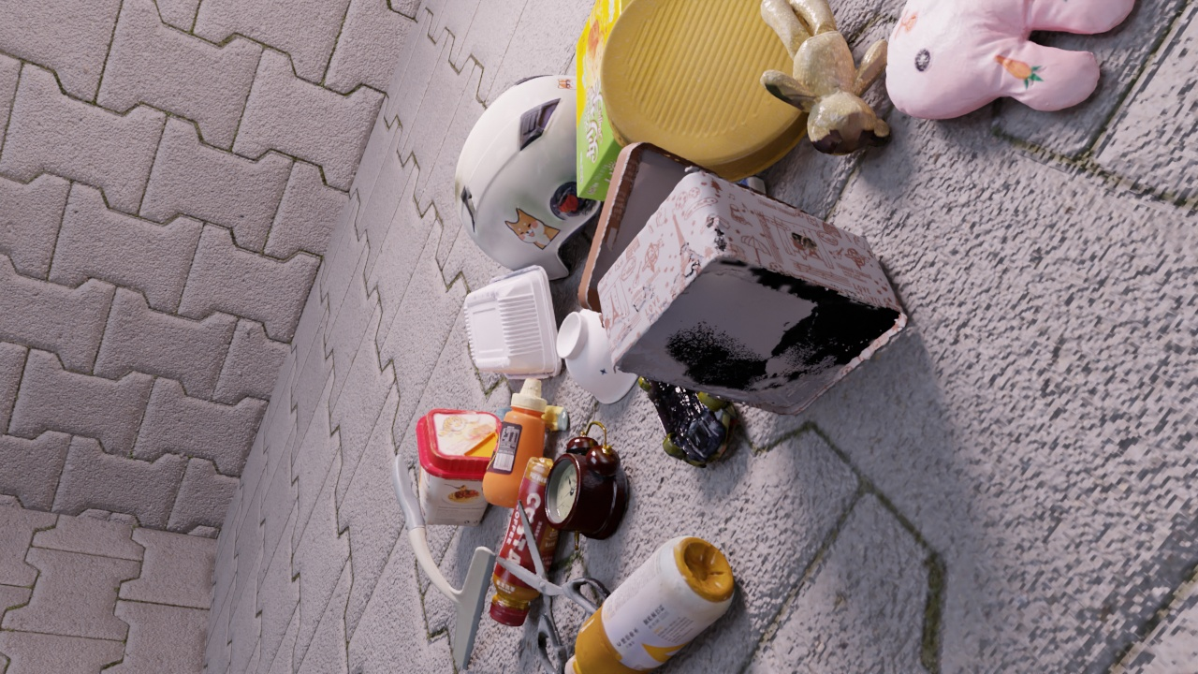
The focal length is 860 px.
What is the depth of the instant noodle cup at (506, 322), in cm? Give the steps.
Edge pixels: (520, 269), (520, 378)
True size across the line of sight ≈ 13.8 cm
Apparent size = 378 - 269 = 109 px
Distance from the camera = focal length * true size / apparent size = 860 * 13.8 / 109 = 108.9 cm
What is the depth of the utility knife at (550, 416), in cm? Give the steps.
Edge pixels: (497, 416), (569, 416)
True size across the line of sight ≈ 9.0 cm
Apparent size = 569 - 497 = 72 px
Distance from the camera = focal length * true size / apparent size = 860 * 9.0 / 72 = 107.5 cm
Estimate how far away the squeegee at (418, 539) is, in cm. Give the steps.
Edge pixels: (393, 459), (468, 664)
True size across the line of sight ≈ 25.7 cm
Apparent size = sqrt((468 - 393)^2 + (664 - 459)^2) = 218 px
Distance from the camera = focal length * true size / apparent size = 860 * 25.7 / 218 = 101.4 cm
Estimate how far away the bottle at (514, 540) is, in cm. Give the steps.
Edge pixels: (551, 458), (504, 624)
True size across the line of sight ≈ 18.4 cm
Apparent size = sqrt((551 - 504)^2 + (624 - 458)^2) = 173 px
Distance from the camera = focal length * true size / apparent size = 860 * 18.4 / 173 = 91.5 cm
